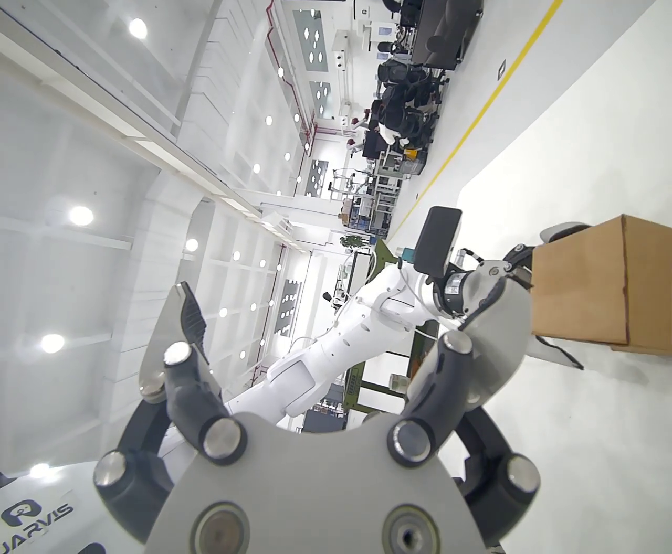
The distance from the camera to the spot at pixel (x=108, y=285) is 340 cm.
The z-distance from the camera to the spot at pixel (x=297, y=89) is 566 cm.
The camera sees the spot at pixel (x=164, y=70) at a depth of 331 cm.
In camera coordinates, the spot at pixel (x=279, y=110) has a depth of 536 cm.
